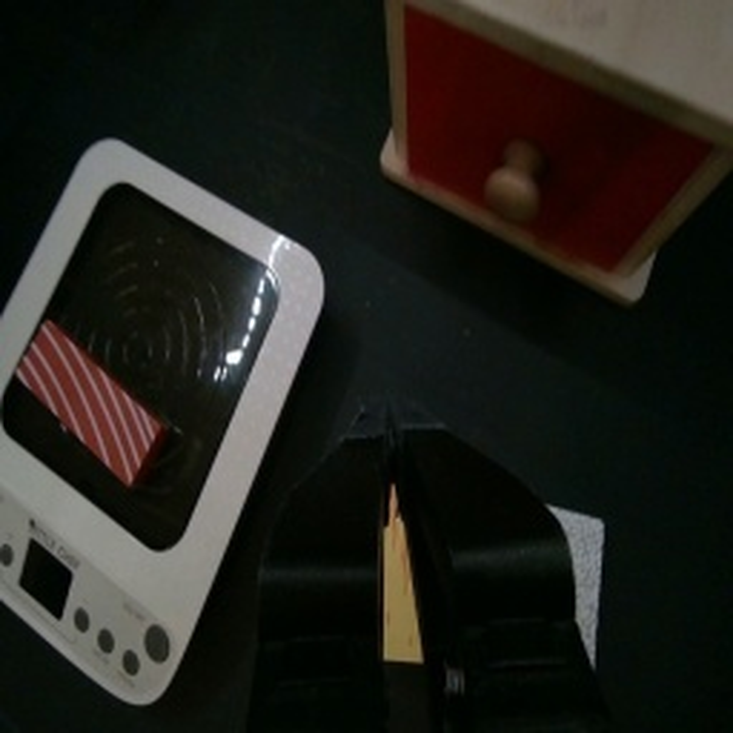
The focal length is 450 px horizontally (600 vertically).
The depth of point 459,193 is 24 centimeters.
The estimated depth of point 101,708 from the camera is 22 centimeters.
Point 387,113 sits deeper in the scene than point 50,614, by 6 centimeters.
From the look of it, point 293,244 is 22 centimeters from the camera.
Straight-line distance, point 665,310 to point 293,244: 19 centimeters.
